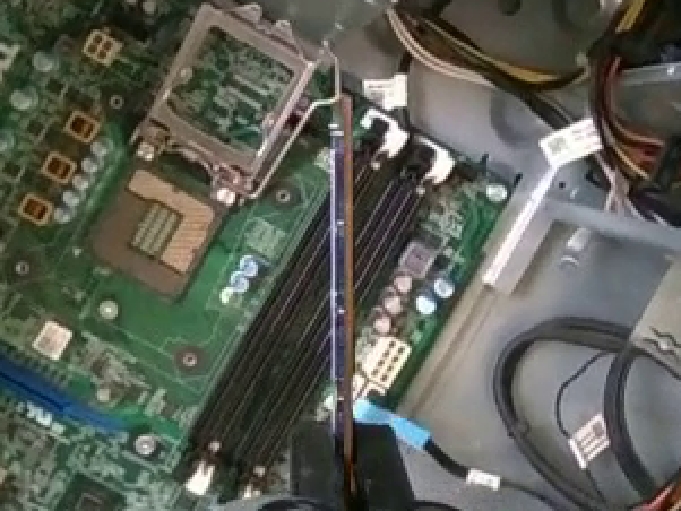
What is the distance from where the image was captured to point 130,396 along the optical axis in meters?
0.356

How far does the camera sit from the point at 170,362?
0.356 meters

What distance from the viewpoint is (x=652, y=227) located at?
0.273 meters

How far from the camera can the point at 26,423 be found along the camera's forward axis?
1.154 ft

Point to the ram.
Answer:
(342, 279)

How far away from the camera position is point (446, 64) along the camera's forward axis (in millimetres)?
354

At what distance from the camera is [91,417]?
35.3cm

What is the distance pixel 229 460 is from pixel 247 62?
0.512 feet

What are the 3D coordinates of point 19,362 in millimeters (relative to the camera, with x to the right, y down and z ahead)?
(-126, 42, 348)

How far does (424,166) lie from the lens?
1.116 feet

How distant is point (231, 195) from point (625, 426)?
0.583 feet

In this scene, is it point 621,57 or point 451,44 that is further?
point 451,44

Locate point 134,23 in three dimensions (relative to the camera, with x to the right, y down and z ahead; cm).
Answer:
(-7.9, -8.9, 33.4)

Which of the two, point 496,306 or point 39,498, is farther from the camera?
point 496,306

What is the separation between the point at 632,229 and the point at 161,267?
174mm

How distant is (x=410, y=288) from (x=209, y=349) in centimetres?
8.3

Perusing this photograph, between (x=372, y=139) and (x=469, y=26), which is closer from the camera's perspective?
(x=372, y=139)

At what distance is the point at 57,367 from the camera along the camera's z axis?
350mm
